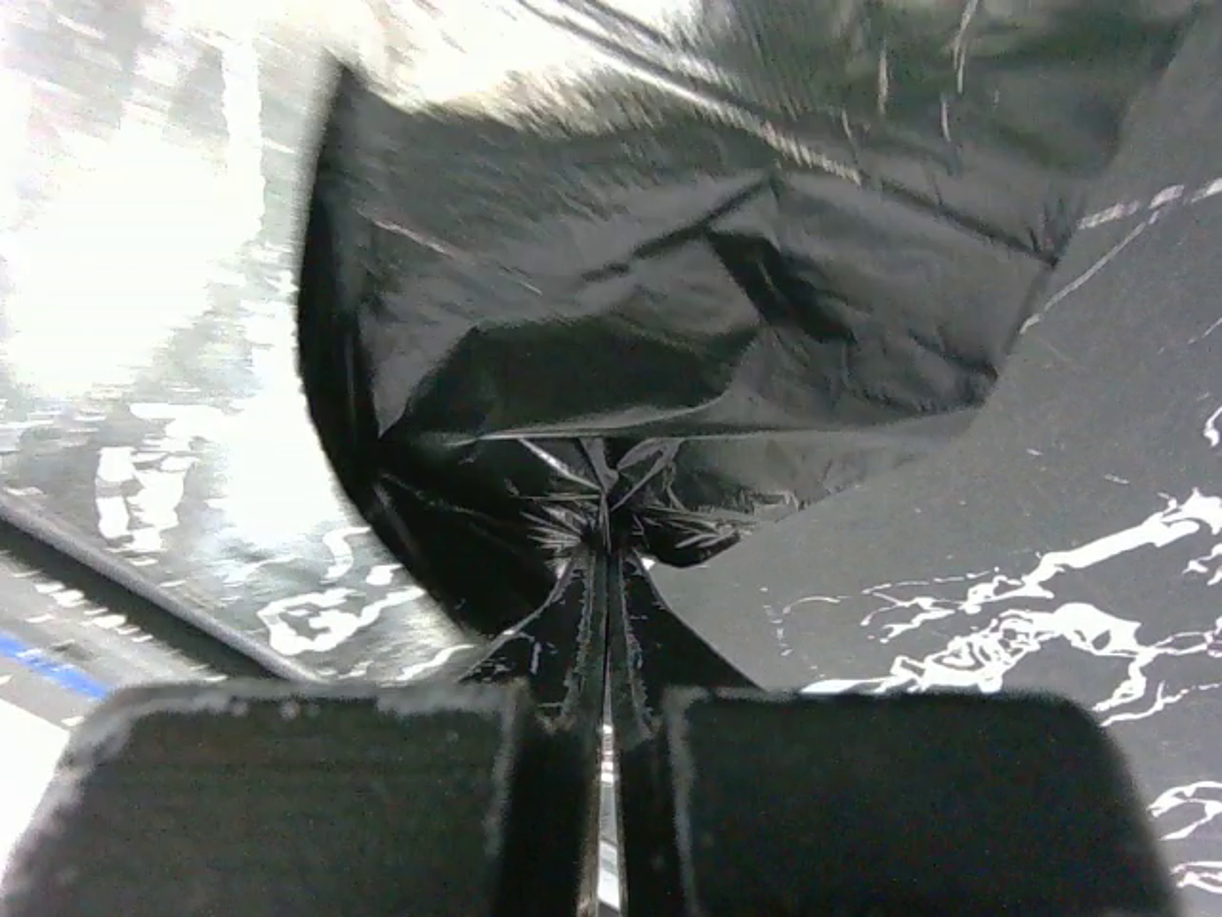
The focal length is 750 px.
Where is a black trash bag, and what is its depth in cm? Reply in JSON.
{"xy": [669, 272], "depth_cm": 14.0}
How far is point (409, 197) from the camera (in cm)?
13.9
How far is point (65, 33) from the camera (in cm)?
12.9
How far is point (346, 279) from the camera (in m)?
0.153
